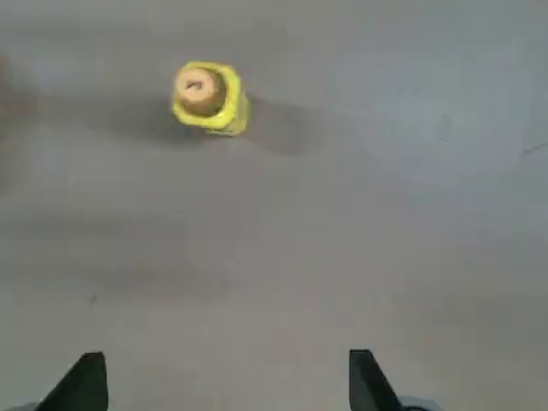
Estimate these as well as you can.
**Has the surface at (x=24, y=362) got more than 30 cm of space between it and the camera? (Y/N)**
Y

**Has the surface at (x=263, y=24) got more than 24 cm of space between it and the camera? (Y/N)**
Y

**Has the surface at (x=323, y=96) got more than 20 cm of space between it and the camera? (Y/N)**
Y

**Has the surface at (x=313, y=259) got more than 30 cm of space between it and the camera? (Y/N)**
Y

**Has the surface at (x=369, y=47) got more than 38 cm of space between it and the camera? (Y/N)**
Y

